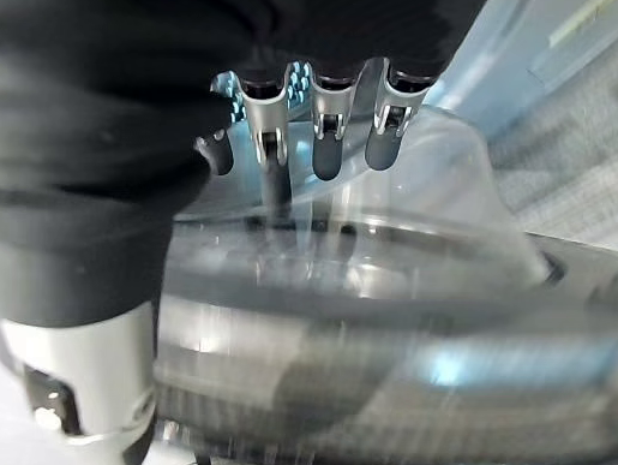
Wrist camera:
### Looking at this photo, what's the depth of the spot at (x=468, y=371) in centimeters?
10.0 cm

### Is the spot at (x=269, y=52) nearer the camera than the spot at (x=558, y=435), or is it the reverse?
the spot at (x=269, y=52)

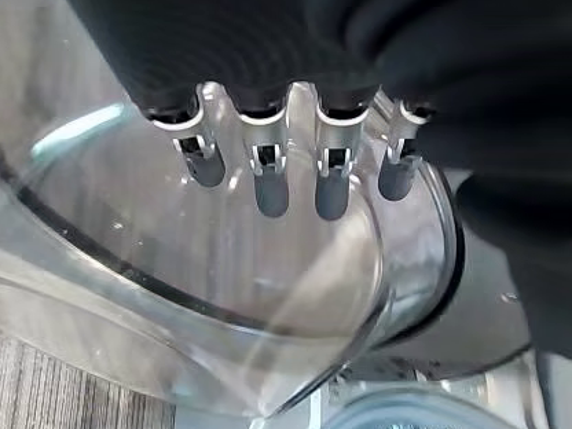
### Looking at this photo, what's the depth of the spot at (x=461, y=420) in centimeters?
33.9 cm

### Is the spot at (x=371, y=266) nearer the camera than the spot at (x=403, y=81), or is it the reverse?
the spot at (x=403, y=81)

